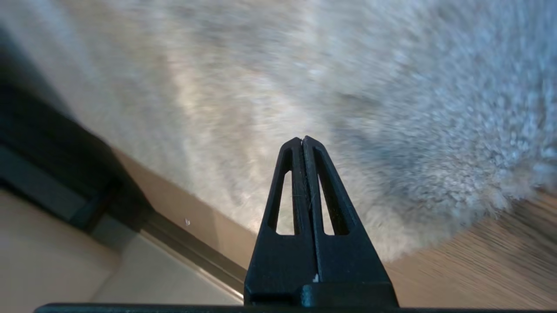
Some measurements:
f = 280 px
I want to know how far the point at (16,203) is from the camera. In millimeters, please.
Approx. 379 mm.
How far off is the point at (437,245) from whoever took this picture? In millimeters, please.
Approx. 194 mm.
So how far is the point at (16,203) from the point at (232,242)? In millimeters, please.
Approx. 344 mm.
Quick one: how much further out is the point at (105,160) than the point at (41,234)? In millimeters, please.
Approx. 201 mm.
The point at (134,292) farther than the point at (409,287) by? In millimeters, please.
Approx. 391 mm.
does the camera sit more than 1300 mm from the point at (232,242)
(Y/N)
N.
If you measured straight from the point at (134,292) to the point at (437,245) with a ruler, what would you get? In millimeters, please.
Approx. 707 mm.
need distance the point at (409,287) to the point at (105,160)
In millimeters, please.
Approx. 628 mm.
